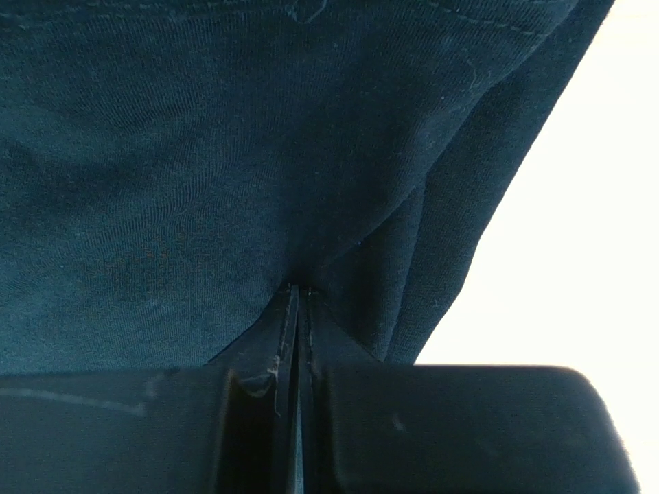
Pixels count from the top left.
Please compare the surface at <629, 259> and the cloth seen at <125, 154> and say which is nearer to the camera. the cloth seen at <125, 154>
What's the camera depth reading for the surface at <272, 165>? 12.4 cm
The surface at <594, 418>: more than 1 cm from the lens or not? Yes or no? yes
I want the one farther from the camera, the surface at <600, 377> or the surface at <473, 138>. the surface at <600, 377>
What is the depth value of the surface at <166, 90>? 11.0 cm
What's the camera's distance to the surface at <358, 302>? 14.6 cm
